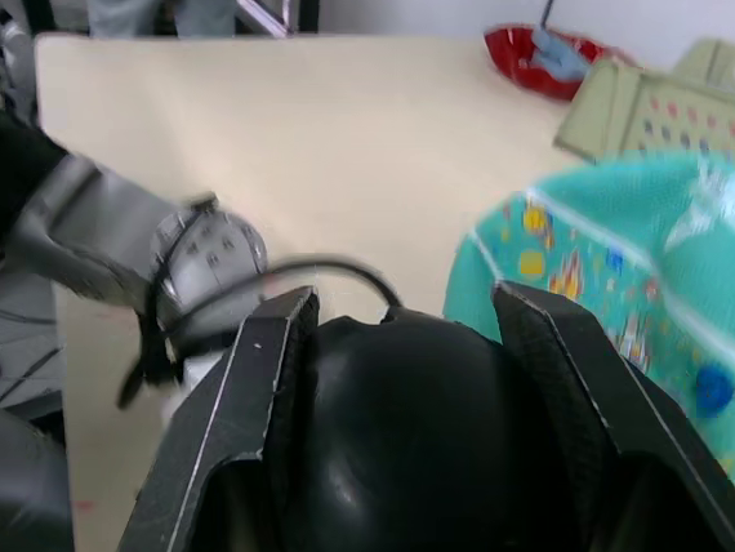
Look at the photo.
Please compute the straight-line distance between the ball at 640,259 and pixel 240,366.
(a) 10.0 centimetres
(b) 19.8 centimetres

b

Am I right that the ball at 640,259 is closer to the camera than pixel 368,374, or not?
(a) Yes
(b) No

b

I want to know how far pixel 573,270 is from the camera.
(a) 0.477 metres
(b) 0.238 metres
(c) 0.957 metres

b

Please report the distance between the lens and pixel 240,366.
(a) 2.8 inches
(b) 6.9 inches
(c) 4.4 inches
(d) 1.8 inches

a

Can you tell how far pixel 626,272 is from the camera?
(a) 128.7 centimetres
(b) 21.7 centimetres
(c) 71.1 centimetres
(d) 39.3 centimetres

b

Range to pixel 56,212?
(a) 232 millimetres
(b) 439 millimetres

a

